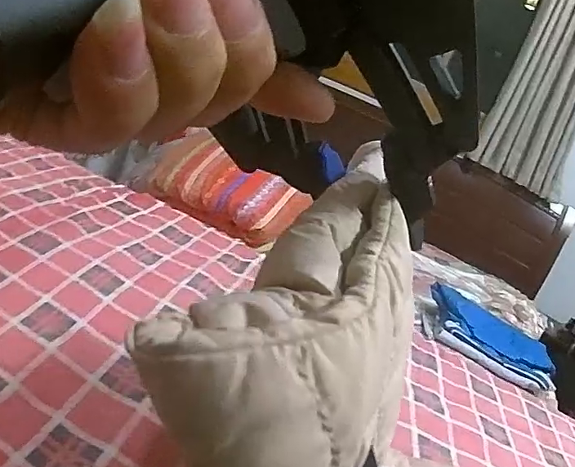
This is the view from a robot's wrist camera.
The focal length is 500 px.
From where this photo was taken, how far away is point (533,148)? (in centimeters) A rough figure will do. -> 236 cm.
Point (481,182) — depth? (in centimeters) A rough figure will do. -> 249 cm.
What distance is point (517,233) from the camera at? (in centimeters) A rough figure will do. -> 247 cm.
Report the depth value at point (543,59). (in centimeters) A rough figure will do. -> 226 cm.
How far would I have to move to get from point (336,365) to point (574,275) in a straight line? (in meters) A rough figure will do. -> 2.89 m.
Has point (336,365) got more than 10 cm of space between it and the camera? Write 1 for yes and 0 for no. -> 0
